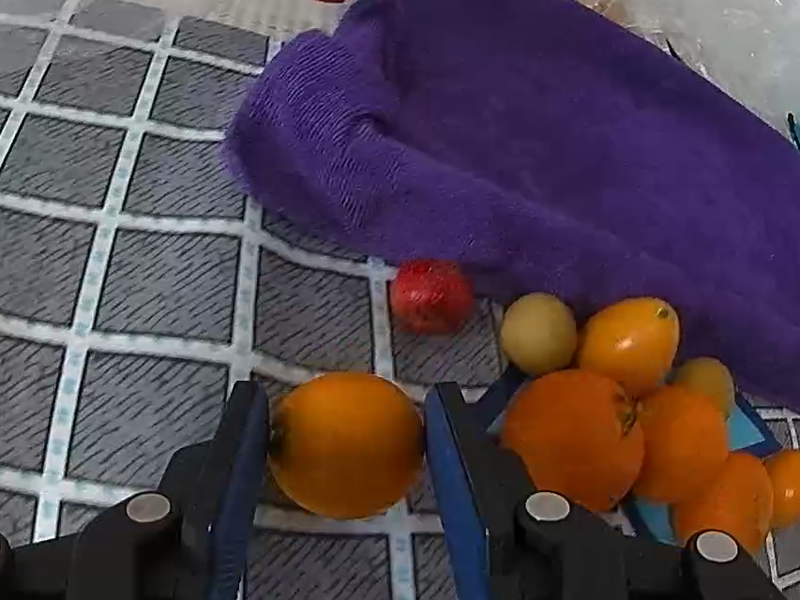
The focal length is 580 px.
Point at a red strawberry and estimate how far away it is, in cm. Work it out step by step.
Position in the image: (430, 295)
Edges: (389, 298), (475, 298)
Apparent size = 475 − 389 = 86 px
True size ≈ 2.5 cm
Depth = focal length × true size ÷ apparent size = 580 × 2.5 ÷ 86 = 16.9 cm
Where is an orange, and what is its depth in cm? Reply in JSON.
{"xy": [346, 442], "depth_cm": 10.8}
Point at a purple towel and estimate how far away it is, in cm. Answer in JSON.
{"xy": [562, 164], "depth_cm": 24.3}
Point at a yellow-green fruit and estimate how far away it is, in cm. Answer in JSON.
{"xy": [538, 333], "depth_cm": 16.4}
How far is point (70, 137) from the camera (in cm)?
16.9
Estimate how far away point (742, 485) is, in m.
0.140
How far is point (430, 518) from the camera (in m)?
0.135
